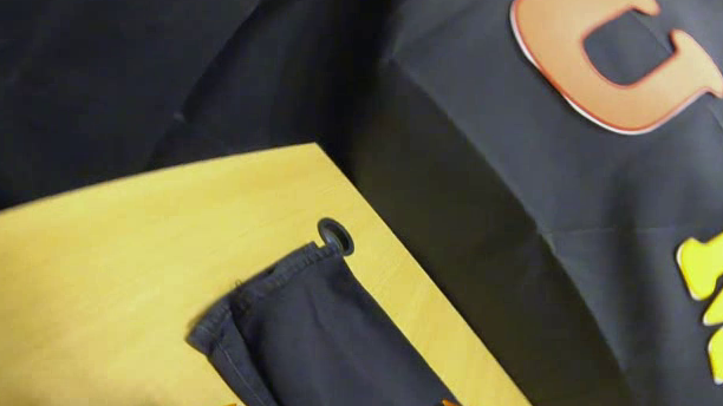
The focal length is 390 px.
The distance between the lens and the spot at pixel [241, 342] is 0.234 metres.
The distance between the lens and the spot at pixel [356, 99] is 0.520 metres.
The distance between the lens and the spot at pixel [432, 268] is 0.545 metres.
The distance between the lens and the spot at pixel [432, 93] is 0.472 metres.
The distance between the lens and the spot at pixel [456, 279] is 0.531 metres.
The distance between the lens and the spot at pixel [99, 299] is 0.182 metres.
